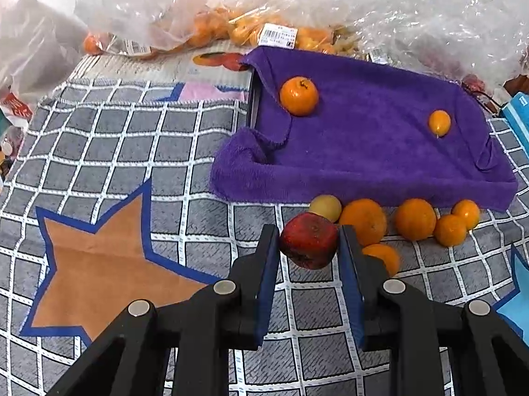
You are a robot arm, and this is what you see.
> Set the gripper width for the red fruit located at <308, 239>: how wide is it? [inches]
About 0.9 inches.
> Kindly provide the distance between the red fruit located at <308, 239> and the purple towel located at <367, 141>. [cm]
About 22.7 centimeters.
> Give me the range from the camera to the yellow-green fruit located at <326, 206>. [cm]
About 23.2 centimeters.
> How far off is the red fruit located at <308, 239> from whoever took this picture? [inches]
About 4.3 inches.
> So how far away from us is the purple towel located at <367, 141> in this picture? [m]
About 0.319 meters.
